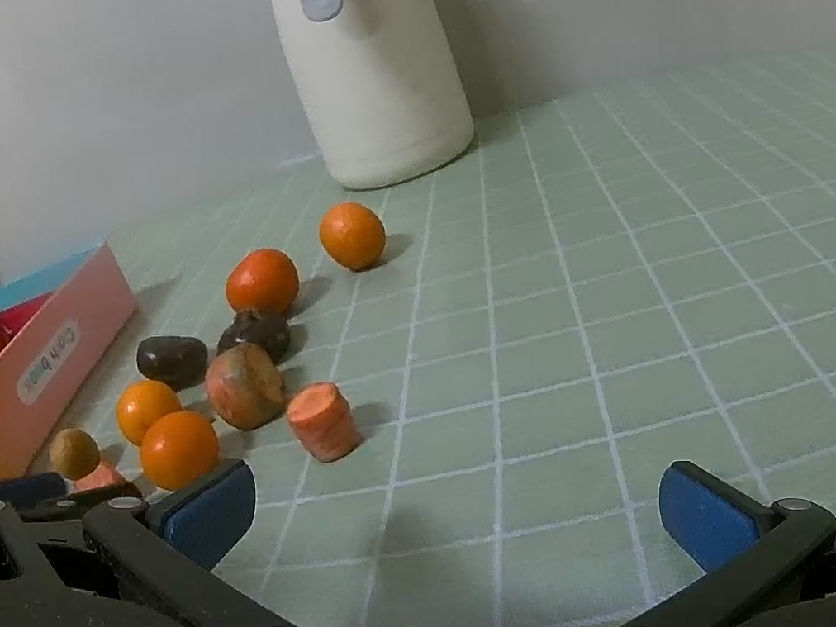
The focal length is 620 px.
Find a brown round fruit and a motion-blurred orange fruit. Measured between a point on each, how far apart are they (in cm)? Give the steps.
Brown round fruit: at (246, 393), depth: about 24.0 cm
Motion-blurred orange fruit: at (352, 233), depth: about 33.2 cm
Difference across the image: about 8.2 cm
Depth difference = 33.2 - 24.0 = 9.2 cm
Straight-line distance = sqrt(difference across the image^2 + depth difference^2) = sqrt(8.2^2 + 9.2^2) = 12.3 cm
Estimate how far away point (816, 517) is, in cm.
8.0
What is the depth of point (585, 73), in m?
0.55
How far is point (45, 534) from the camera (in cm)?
7.6
